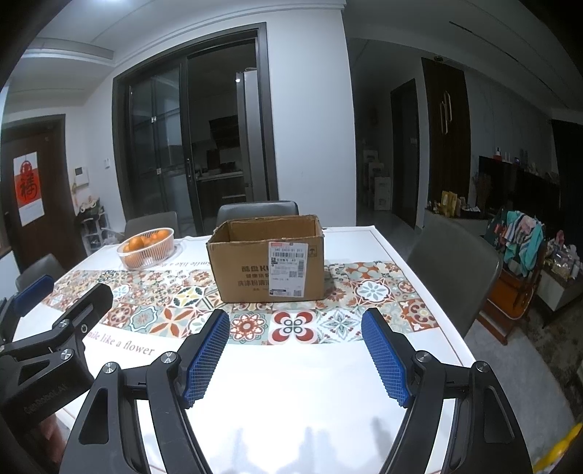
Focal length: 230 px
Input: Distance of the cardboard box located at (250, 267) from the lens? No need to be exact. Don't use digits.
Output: seventeen inches
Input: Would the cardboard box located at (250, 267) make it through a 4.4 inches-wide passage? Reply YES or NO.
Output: NO
